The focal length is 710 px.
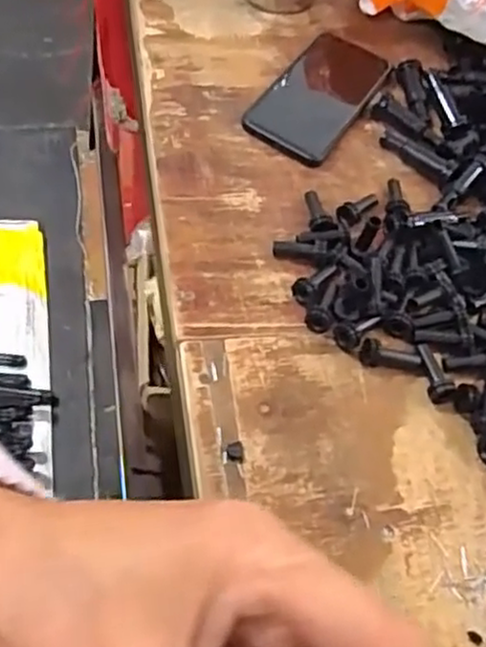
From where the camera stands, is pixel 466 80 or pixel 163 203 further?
pixel 466 80

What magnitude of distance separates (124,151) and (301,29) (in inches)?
21.22

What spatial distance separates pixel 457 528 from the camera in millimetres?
437

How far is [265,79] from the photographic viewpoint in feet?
1.96

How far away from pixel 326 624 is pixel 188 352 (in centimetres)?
29.0

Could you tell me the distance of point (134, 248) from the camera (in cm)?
109.1

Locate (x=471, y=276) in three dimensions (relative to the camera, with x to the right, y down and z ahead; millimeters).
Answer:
(161, -37, 515)

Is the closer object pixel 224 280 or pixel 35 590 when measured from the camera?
pixel 35 590

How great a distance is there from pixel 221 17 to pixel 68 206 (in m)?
0.81

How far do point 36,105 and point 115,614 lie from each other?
147.5 centimetres

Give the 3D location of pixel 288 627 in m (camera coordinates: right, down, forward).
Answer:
(0.010, 0.071, 0.182)

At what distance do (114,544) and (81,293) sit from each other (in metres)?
1.13

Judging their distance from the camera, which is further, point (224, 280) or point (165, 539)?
point (224, 280)

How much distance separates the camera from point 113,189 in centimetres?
118.4

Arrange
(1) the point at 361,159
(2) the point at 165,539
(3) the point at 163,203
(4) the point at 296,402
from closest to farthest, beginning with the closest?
(2) the point at 165,539 < (4) the point at 296,402 < (3) the point at 163,203 < (1) the point at 361,159

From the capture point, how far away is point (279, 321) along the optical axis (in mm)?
481

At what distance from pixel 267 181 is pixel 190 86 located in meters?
0.11

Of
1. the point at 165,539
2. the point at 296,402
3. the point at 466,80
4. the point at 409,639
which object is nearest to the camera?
the point at 409,639

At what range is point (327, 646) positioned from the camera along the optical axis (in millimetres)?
178

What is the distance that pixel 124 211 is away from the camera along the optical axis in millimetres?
1185

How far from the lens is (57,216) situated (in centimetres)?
135.3

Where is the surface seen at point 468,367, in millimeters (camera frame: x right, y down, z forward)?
(146, 25, 482)

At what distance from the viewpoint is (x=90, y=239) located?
1354 millimetres
